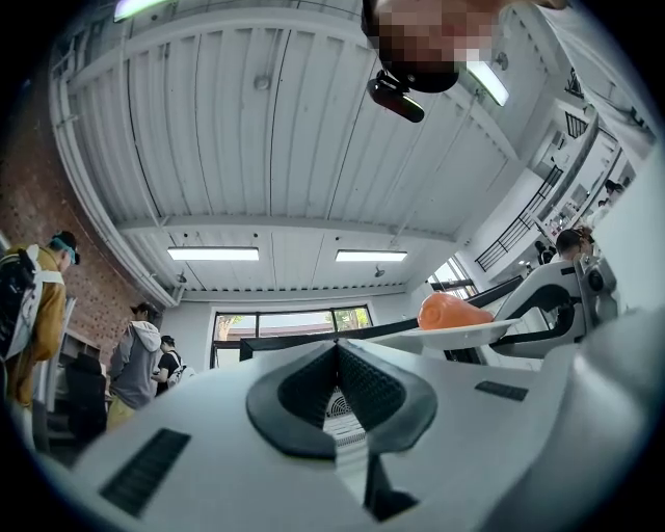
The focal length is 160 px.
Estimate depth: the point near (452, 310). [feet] The point near (452, 310) appears at a camera distance of 0.4ft.
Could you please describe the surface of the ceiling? The ceiling is white with a ribbed, panelled surface.
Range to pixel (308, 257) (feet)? Pixel (308, 257) is at a depth of 8.3ft.
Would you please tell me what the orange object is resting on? A white plate or tray
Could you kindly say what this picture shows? This is a fisheye view past a gripper with dark, textured jaws in a bright indoor space, with an orange object on a pale dish, several people around, and windows in the background.
